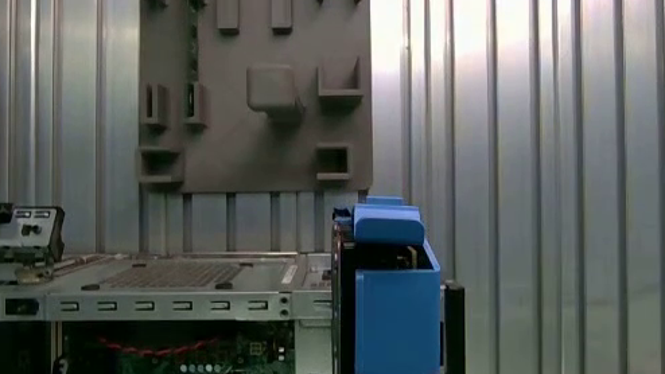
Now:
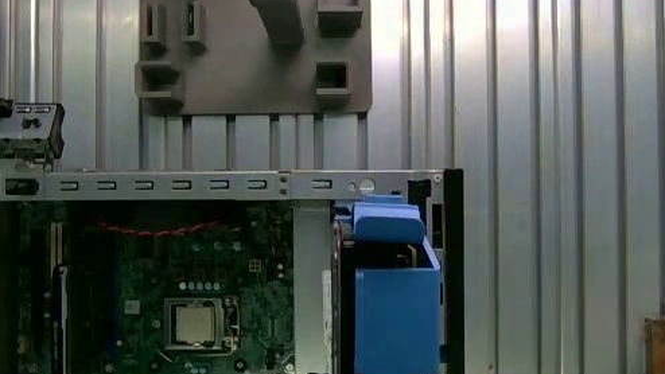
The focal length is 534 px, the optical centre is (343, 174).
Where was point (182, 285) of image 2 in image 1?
[183, 368]
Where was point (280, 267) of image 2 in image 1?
[281, 349]
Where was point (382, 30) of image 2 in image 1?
[383, 106]
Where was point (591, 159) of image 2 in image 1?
[592, 235]
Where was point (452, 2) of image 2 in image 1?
[454, 77]
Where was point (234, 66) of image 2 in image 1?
[235, 144]
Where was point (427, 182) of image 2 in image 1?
hidden
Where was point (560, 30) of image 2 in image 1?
[562, 105]
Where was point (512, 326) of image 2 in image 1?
out of view
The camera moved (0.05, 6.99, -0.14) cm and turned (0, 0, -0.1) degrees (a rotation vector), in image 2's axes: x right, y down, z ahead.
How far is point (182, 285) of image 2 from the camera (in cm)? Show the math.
In image 1: (183, 368)
Lens distortion: small
Corrected for the turn = (183, 368) rotated by (0, 0, 0.1) degrees = (183, 368)
Disparity in y = 368 - 285 = 83 px
Pixels from centre = 368 - 174 = 194 px
Depth = (focal length × move down - pixels from centre × move ahead) / disparity = (534 × 6.99 - 194 × (-0.14)) / 83 = (3732.66 - (-27.16)) / 83 = 3759.82 / 83 = 45.3 cm
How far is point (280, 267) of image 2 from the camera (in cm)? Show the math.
In image 1: (281, 349)
Lens distortion: small
Corrected for the turn = (281, 349) rotated by (0, 0, 0.1) degrees = (281, 349)
Disparity in y = 349 - 267 = 82 px
Pixels from centre = 349 - 174 = 175 px
Depth = (focal length × move down - pixels from centre × move ahead) / disparity = (534 × 6.99 - 175 × (-0.14)) / 82 = (3732.66 - (-24.5)) / 82 = 3757.16 / 82 = 45.8 cm
